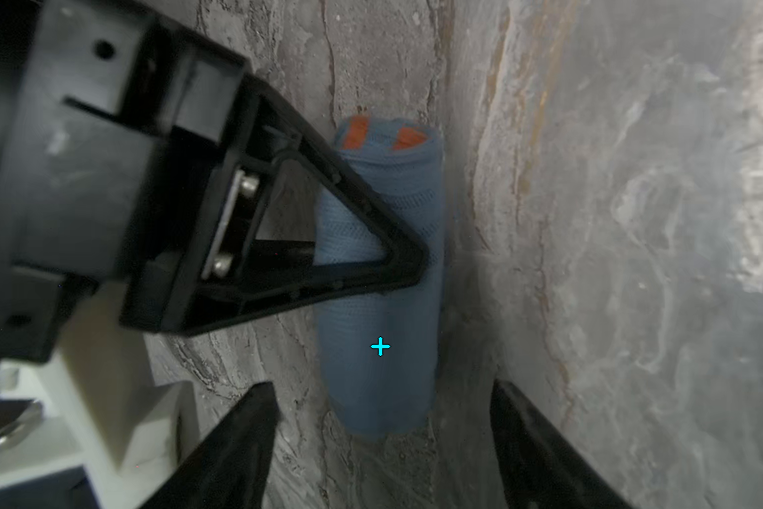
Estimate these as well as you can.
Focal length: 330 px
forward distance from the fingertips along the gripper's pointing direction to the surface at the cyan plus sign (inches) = 1.0
